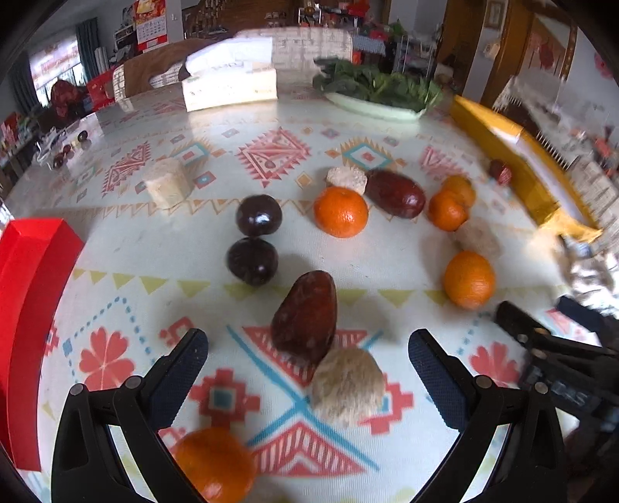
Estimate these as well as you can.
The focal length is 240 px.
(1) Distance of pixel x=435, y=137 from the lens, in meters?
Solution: Around 0.263m
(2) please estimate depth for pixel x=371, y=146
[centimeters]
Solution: Around 22.6cm
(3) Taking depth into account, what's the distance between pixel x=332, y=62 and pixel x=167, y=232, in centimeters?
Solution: Around 36.9cm
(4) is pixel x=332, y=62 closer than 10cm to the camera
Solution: No
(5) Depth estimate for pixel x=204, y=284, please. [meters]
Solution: Around 0.132m
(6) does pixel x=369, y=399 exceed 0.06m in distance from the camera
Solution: Yes
